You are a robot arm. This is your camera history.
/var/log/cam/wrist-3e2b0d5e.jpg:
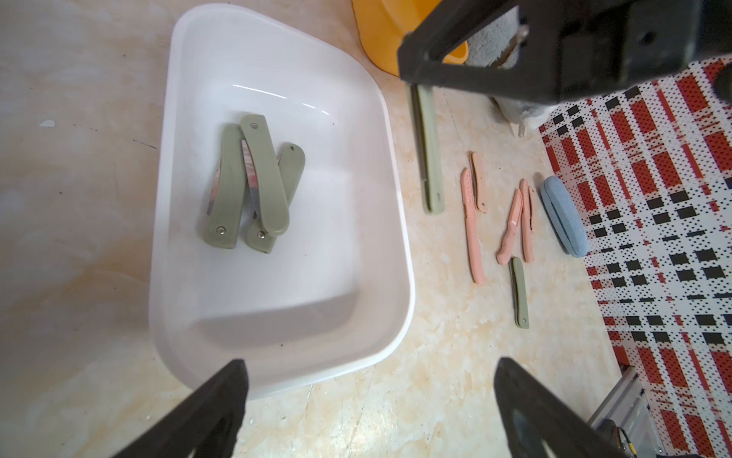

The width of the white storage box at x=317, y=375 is 16.3 centimetres.
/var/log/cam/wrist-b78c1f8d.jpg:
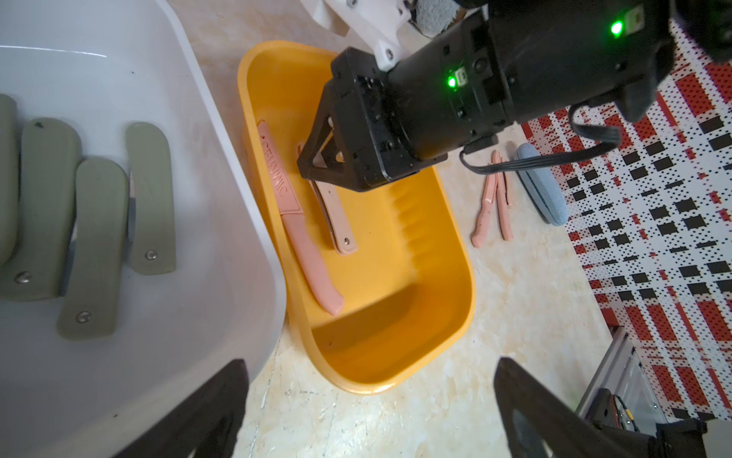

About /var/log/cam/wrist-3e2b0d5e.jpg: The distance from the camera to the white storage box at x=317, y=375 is 15.3 centimetres.
